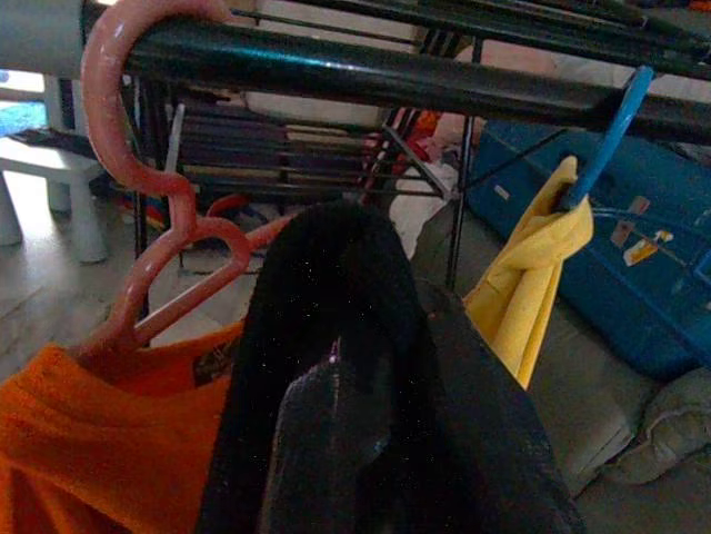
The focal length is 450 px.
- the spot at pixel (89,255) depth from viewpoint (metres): 1.141
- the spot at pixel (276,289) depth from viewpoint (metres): 0.069
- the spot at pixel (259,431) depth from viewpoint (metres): 0.065
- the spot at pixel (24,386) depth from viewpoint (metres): 0.112
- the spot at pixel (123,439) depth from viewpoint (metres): 0.124
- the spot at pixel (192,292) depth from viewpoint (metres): 0.189
